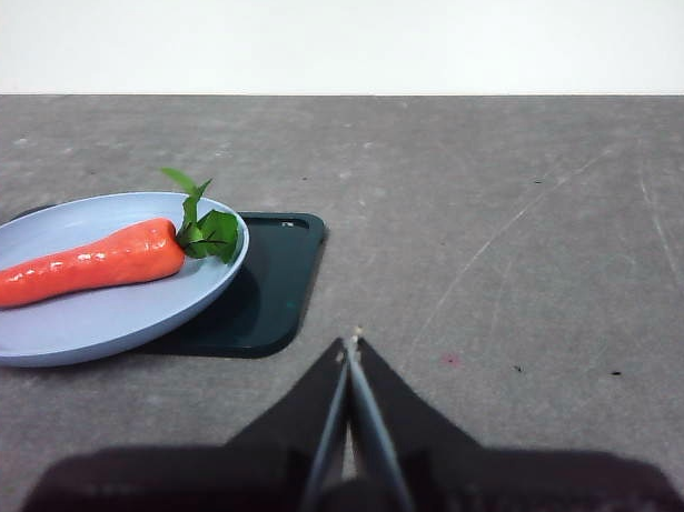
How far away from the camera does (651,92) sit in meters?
0.694

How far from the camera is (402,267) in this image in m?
0.372

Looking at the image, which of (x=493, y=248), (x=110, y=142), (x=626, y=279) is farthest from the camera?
(x=110, y=142)

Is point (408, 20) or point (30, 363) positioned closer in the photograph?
point (30, 363)

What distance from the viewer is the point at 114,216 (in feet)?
1.344

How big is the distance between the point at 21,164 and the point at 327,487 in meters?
0.590

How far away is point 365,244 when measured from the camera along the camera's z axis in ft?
1.308

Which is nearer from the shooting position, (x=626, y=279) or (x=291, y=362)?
(x=291, y=362)

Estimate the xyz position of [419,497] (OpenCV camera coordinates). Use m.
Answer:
(0.010, 0.030, 0.062)

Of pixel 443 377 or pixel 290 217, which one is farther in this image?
pixel 290 217

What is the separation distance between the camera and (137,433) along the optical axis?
25.9 centimetres

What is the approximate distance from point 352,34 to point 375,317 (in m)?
0.504

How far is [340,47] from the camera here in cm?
70.4

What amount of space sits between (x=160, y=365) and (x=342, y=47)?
0.552m

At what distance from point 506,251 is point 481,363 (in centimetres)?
12.3

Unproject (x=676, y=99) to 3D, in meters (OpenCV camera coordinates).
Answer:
(0.458, -0.215, 0.681)

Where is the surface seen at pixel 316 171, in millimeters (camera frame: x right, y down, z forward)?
(-26, -87, 517)

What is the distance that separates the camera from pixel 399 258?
38.2cm

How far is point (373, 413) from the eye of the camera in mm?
91

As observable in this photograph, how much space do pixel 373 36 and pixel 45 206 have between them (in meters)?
0.468

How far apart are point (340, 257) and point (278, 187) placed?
0.138 m

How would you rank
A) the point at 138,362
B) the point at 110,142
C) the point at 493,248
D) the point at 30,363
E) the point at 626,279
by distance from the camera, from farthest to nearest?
the point at 110,142
the point at 493,248
the point at 626,279
the point at 138,362
the point at 30,363

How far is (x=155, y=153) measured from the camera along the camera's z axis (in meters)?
0.568
